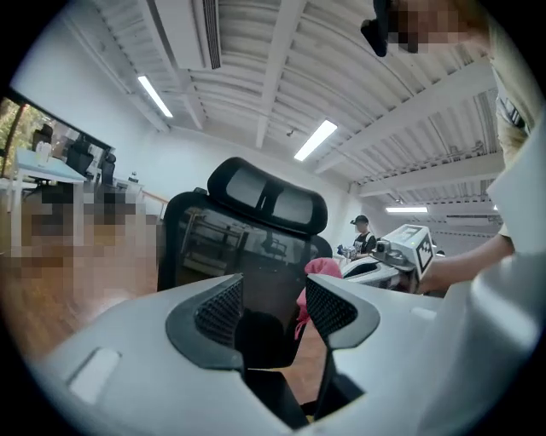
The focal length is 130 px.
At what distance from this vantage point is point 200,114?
242.1 cm

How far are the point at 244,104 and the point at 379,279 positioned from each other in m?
3.08

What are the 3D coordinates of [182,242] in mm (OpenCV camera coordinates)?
(-228, 72, 276)

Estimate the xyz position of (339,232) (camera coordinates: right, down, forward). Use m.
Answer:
(1.937, 0.570, 3.657)

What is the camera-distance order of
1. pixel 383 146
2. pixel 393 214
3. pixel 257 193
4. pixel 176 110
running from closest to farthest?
pixel 257 193
pixel 383 146
pixel 176 110
pixel 393 214

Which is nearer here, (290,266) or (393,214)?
(290,266)

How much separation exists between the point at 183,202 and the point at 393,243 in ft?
1.53

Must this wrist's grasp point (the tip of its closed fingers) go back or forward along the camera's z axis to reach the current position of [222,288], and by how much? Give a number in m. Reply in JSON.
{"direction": "back", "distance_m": 0.057}

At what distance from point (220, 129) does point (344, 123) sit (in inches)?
115.62

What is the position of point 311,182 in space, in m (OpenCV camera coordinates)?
(1.013, -0.854, 3.447)

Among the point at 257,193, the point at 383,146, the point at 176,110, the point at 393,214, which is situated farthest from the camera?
the point at 393,214

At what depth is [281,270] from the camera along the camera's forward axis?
1.179 ft

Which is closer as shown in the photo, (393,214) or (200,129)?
(200,129)

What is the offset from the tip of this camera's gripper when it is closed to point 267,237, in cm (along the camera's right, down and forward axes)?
(-3.0, 1.5, 25.5)

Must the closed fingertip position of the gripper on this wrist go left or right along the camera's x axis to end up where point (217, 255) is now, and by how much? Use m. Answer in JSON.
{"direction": "left", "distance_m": 0.154}

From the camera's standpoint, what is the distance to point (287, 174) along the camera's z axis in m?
3.31

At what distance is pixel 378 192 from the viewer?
2.95 metres

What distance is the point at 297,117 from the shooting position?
2.08 meters

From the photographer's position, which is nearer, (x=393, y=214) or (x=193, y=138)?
(x=193, y=138)

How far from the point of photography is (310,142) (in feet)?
6.12

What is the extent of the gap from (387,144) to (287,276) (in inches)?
112.43

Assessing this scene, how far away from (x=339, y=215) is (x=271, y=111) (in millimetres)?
3263

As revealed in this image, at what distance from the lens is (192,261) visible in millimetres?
276

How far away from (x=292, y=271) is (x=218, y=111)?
3.56m

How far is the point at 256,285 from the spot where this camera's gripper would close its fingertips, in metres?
0.27

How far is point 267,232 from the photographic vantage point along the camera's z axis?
1.206 ft

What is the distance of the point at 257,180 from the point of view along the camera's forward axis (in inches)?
14.77
